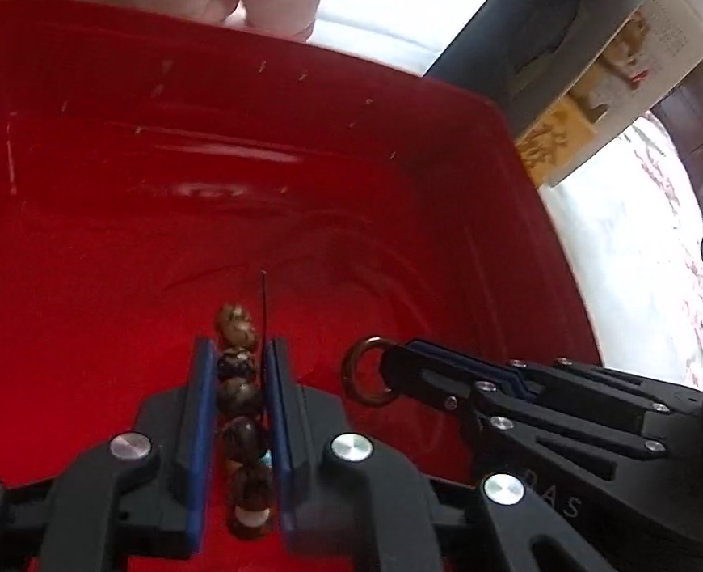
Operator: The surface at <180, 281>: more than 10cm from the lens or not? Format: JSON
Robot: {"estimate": true}
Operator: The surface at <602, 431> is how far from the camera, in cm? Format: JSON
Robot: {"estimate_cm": 13.1}
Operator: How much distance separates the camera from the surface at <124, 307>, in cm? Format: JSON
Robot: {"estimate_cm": 17.1}
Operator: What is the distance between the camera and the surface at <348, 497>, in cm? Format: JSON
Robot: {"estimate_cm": 7.8}
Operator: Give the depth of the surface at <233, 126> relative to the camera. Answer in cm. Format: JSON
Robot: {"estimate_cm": 22.3}
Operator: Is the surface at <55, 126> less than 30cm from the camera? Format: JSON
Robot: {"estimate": true}
